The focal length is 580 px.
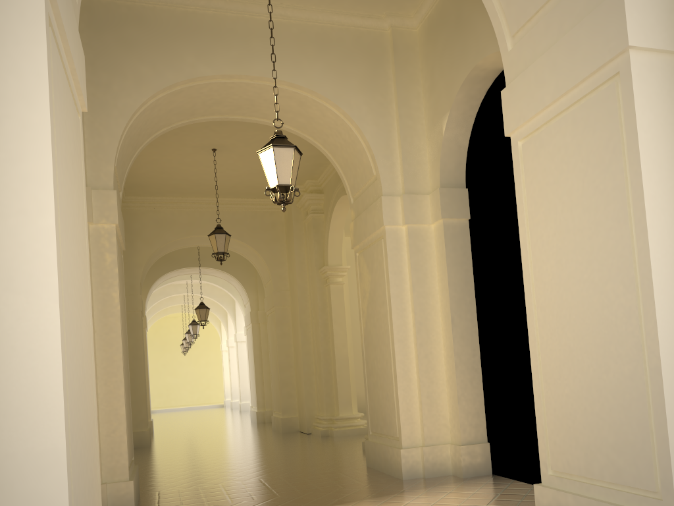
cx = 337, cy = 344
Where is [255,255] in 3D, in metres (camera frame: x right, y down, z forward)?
(-2.38, -2.59, 16.76)

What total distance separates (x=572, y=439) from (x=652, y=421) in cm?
82

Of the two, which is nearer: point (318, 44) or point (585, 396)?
point (585, 396)

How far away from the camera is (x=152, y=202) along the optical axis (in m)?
15.5

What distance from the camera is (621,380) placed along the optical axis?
4.13 meters

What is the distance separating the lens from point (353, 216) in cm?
947

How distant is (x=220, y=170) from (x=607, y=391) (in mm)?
11637

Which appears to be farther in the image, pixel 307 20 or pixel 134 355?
pixel 134 355

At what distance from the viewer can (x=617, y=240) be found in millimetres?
4105

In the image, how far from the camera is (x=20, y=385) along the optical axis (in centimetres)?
270

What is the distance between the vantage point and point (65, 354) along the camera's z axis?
2.91m

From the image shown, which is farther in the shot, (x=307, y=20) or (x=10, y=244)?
(x=307, y=20)

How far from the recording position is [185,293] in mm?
28889

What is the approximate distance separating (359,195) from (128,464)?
17.2 feet

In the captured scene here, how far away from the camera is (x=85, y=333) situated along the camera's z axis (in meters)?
3.68

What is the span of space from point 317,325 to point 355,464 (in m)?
6.03

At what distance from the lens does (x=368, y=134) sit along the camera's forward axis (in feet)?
27.0

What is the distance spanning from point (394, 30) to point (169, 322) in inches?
1393

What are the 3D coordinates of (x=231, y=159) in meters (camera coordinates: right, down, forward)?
(-2.42, -4.24, 13.20)

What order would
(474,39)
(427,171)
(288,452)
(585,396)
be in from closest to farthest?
1. (585,396)
2. (474,39)
3. (427,171)
4. (288,452)

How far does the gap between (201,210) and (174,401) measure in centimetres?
2732

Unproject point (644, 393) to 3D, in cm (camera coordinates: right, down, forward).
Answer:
(211, 33, 394)

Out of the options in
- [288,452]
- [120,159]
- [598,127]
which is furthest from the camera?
[288,452]
